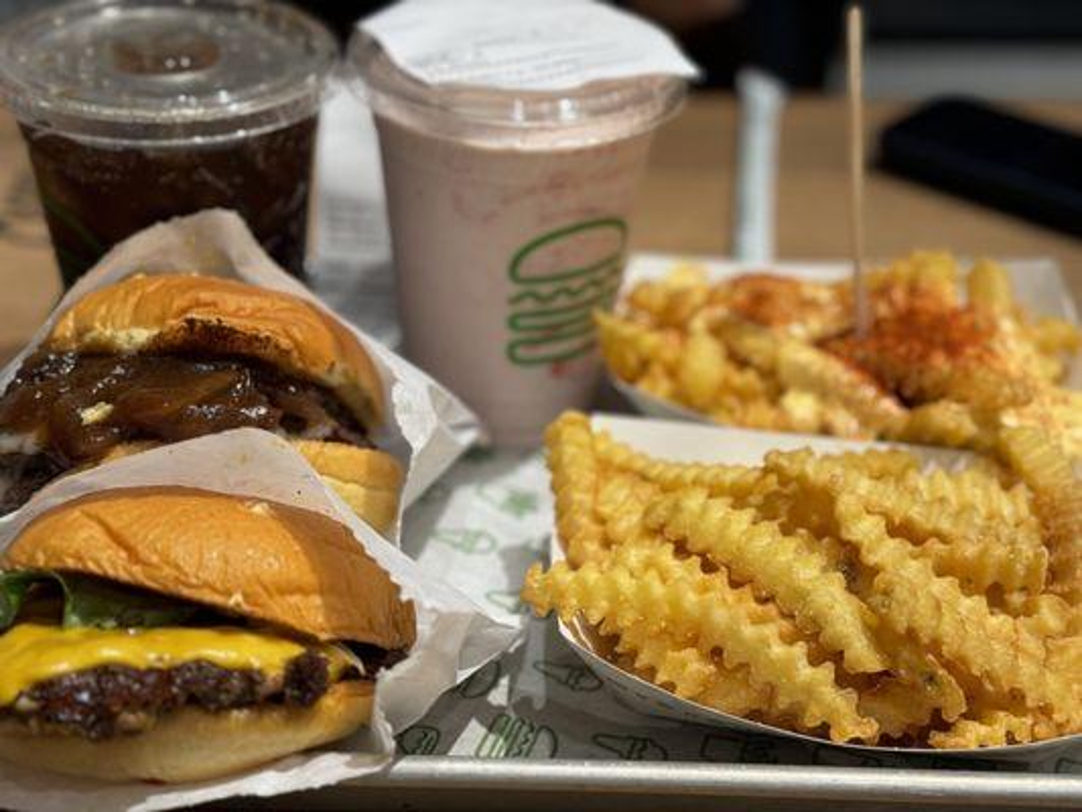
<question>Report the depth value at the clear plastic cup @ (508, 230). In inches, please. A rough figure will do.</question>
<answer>About 24 inches from the camera.</answer>
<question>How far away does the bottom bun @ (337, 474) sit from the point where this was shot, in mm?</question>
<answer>546 millimeters or so.</answer>
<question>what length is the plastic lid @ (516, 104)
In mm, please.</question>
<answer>That's around 96 millimeters.</answer>
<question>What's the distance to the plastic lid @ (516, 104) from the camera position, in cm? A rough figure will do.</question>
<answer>About 60 centimeters.</answer>
